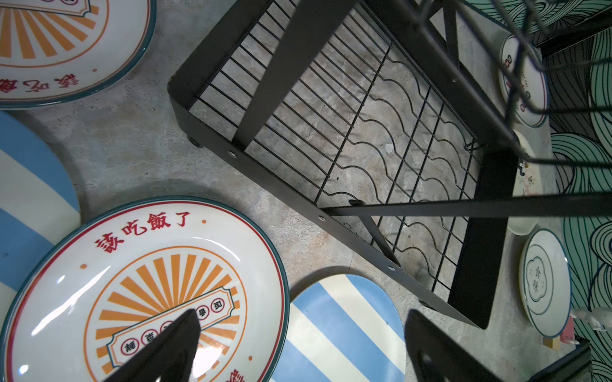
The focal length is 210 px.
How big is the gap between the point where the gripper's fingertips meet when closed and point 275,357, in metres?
0.15

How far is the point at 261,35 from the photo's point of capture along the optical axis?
0.25 m

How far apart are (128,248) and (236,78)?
0.19 metres

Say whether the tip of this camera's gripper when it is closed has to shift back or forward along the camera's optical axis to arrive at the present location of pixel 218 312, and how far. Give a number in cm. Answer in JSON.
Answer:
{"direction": "forward", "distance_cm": 11.3}

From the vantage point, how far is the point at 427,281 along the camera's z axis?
325mm

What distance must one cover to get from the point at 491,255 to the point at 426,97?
0.24m

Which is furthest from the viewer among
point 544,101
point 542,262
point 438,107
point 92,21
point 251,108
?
point 544,101

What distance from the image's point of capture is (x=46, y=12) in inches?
6.89

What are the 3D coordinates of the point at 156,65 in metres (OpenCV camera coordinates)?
(-0.141, -0.118, 0.208)

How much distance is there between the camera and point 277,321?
0.710 ft

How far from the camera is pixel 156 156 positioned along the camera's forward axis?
202mm

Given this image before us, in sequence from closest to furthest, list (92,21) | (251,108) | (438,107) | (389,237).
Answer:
(251,108) < (92,21) < (389,237) < (438,107)

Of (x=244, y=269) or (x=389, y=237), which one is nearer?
(x=244, y=269)

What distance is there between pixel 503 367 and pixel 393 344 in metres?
0.29

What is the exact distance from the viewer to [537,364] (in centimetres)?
43.4

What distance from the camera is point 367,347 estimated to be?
27.2cm

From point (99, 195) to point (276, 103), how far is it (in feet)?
0.59

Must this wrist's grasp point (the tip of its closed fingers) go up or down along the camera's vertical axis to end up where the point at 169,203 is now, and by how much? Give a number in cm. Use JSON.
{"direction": "up", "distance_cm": 4.5}

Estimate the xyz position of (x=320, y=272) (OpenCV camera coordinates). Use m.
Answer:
(0.023, 0.086, 0.260)

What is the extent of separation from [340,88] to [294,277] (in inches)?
9.05

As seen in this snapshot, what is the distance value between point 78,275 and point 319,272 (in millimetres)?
216

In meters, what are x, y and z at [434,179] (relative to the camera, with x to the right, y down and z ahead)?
(0.208, -0.025, 0.337)

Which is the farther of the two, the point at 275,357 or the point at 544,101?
the point at 544,101

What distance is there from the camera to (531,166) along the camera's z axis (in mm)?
461

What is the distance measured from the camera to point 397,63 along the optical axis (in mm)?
328

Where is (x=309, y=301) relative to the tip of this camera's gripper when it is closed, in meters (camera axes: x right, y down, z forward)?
(0.009, 0.062, 0.151)

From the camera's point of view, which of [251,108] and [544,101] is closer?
[251,108]
